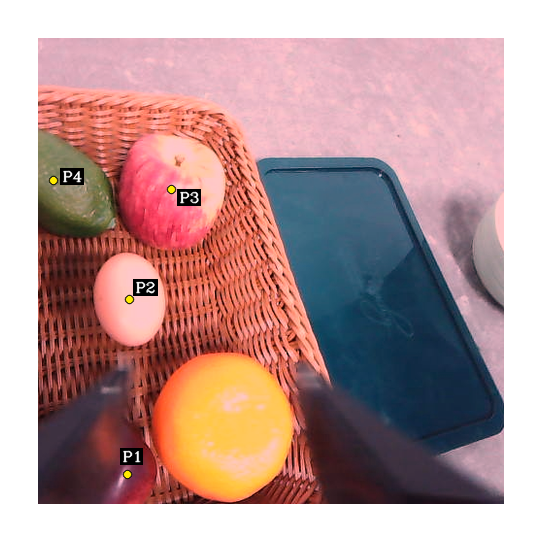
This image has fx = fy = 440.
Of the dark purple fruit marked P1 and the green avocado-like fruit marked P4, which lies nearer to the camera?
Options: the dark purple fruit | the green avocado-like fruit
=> the dark purple fruit
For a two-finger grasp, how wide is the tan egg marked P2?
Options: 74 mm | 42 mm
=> 42 mm
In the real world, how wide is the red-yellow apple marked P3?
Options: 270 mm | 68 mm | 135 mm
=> 68 mm
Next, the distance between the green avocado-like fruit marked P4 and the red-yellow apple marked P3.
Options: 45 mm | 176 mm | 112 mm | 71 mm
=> 71 mm
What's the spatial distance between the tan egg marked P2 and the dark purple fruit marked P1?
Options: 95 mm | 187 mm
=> 95 mm
